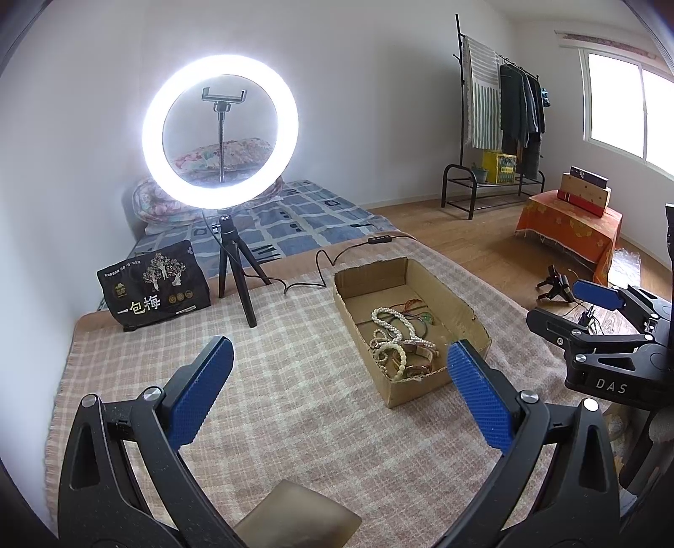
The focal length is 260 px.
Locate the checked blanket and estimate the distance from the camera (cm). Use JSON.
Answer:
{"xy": [295, 358], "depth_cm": 38.0}

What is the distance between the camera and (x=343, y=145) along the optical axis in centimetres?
166.7

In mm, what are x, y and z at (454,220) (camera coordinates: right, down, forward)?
(855, -335, 1750)

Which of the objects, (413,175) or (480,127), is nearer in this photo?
(480,127)

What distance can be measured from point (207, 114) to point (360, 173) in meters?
1.147

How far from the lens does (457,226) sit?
65.02 inches

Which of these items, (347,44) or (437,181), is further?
(437,181)

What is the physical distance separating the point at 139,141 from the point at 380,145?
5.404ft

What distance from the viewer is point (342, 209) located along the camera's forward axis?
3.489ft

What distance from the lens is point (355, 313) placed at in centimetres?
46.1

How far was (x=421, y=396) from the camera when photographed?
30.7 centimetres

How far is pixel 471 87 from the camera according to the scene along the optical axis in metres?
1.399

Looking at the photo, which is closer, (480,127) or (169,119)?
(169,119)

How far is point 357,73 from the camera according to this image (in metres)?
1.433

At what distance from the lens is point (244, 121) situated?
52.06 inches

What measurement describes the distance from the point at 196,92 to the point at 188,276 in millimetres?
346

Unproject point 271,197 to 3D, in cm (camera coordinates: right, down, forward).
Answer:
(-31.8, -33.3, 119.2)

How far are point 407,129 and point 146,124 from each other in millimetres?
1929
